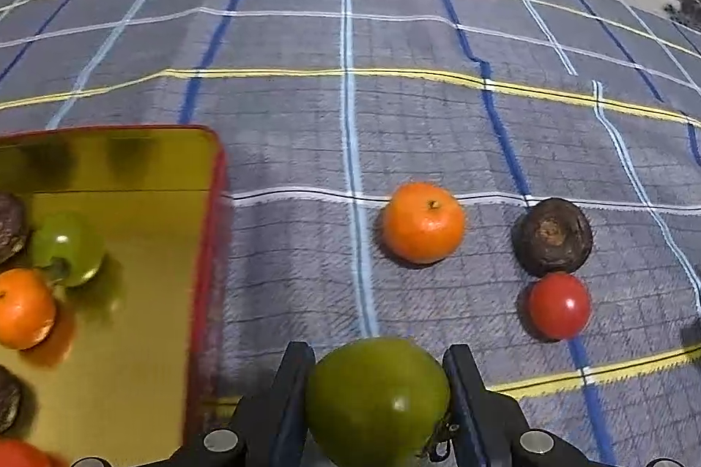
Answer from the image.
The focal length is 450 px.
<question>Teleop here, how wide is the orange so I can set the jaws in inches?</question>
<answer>1.5 inches.</answer>
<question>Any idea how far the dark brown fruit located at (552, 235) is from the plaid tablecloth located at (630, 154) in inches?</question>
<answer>5.8 inches.</answer>
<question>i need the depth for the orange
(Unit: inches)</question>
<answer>8.0 inches.</answer>
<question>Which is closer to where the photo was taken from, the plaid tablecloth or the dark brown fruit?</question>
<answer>The dark brown fruit.</answer>
